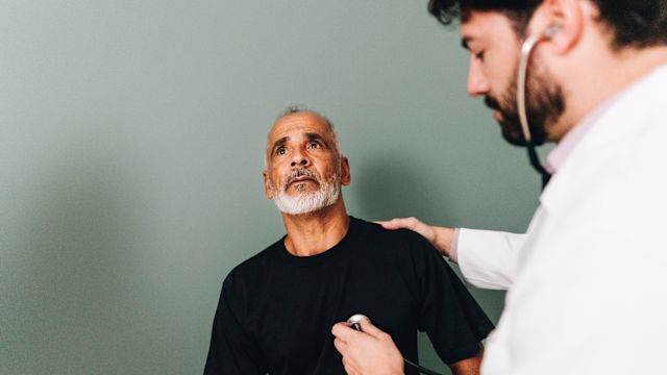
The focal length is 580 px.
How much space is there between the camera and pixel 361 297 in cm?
137

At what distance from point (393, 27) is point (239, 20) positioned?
19.2 inches

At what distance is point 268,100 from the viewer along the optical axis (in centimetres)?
173

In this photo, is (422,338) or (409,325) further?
(422,338)

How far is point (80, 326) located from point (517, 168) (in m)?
1.40

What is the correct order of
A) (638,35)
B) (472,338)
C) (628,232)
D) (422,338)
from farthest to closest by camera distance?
(422,338) > (472,338) > (638,35) > (628,232)

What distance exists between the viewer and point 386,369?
1150 mm

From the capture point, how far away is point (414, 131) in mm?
1835

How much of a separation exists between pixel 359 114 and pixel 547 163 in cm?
101

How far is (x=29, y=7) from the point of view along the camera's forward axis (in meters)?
1.54

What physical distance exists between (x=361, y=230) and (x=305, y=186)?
0.18 meters

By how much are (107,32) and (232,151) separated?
0.47m

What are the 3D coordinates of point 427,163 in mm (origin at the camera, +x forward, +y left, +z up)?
(1848, -301, 78)

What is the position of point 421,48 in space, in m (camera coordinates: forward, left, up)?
(1.86, -0.28, 0.45)

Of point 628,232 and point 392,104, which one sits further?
point 392,104

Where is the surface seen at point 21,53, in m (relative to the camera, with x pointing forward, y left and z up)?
(1.53, 0.83, 0.35)

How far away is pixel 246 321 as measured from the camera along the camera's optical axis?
1418mm

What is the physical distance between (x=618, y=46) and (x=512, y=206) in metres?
1.25

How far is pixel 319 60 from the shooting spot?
1773mm

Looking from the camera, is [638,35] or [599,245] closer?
[599,245]

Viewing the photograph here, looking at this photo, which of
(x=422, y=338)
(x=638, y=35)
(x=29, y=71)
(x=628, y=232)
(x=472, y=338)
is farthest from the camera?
(x=422, y=338)

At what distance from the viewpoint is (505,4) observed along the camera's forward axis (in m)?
0.76

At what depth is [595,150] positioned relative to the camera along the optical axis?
0.61 meters
